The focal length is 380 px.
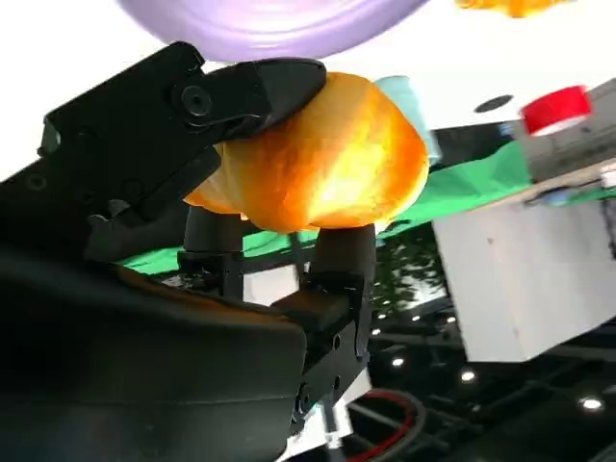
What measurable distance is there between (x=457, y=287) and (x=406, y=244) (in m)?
1.419

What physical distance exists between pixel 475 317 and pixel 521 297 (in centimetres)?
30.1

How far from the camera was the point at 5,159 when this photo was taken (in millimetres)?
374

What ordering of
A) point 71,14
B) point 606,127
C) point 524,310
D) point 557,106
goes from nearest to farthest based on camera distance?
1. point 71,14
2. point 557,106
3. point 606,127
4. point 524,310

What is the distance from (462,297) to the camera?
7.773ft

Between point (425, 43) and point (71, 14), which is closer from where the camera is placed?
point (71, 14)

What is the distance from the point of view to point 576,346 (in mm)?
3522

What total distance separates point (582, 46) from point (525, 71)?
57 millimetres

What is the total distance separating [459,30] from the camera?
32.4cm

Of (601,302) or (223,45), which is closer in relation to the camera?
(223,45)

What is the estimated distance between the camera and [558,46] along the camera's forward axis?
0.399 m

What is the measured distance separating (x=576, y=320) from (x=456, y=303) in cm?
64.8

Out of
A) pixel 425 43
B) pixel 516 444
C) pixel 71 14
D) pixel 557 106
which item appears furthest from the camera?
pixel 516 444

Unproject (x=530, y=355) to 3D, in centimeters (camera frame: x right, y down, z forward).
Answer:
(125.1, 68.2, 210.1)

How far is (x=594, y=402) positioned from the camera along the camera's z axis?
2.862 m

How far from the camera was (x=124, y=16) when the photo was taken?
22.0 cm

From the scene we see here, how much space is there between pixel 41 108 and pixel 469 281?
7.769 feet

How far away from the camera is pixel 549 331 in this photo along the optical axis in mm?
2122

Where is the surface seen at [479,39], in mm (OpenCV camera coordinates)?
(160, -182, 349)

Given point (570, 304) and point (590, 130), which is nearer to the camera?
point (590, 130)

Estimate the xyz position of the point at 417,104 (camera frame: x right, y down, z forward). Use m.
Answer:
(0.113, -0.136, 0.391)

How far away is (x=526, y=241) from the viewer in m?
2.131

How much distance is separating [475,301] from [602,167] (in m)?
1.173
